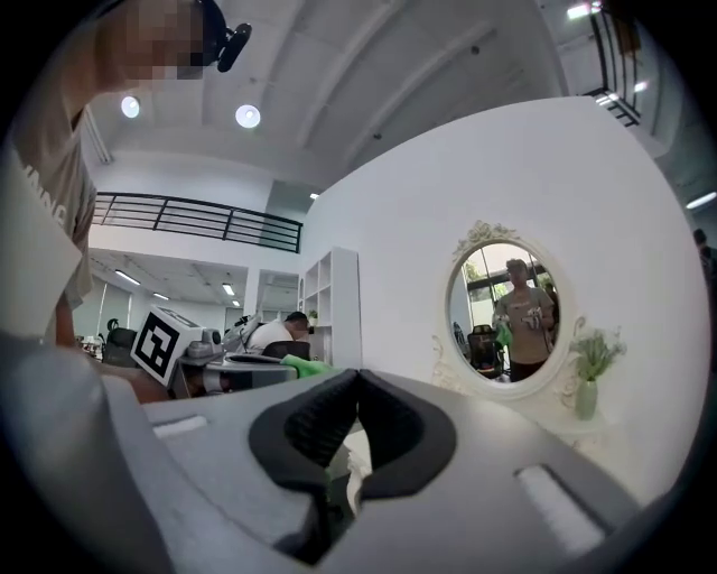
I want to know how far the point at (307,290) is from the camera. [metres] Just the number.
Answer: 1.87
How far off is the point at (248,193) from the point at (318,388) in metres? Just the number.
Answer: 4.46
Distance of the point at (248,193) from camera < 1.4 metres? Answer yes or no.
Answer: No.
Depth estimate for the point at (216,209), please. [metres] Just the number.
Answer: 2.62
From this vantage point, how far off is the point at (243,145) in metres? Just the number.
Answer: 2.68
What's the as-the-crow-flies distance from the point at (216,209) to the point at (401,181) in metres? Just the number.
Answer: 3.60
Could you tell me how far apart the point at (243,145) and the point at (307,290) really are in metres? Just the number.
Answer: 3.90
